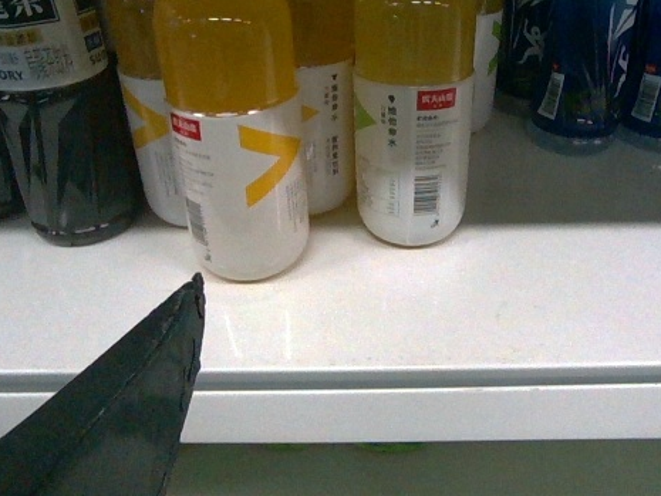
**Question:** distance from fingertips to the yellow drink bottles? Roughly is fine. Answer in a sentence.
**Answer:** The distance separating the yellow drink bottles from the fingertips is 7 inches.

